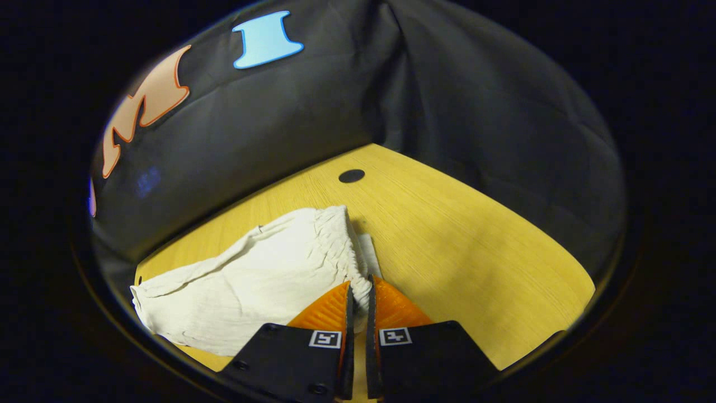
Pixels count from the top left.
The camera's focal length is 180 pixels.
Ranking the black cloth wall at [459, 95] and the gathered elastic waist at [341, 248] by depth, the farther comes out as the black cloth wall.
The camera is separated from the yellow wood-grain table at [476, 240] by 18.8 centimeters.
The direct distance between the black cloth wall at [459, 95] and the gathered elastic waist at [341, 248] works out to 56.5 centimeters.
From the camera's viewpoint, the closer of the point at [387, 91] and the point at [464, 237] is the point at [464, 237].
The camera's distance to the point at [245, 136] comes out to 30.3 centimeters.
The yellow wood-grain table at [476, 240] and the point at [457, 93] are 49.0 centimeters apart.
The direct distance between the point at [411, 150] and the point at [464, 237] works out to 44.3 centimeters.
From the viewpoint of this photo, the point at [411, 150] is 55.6 centimeters away.
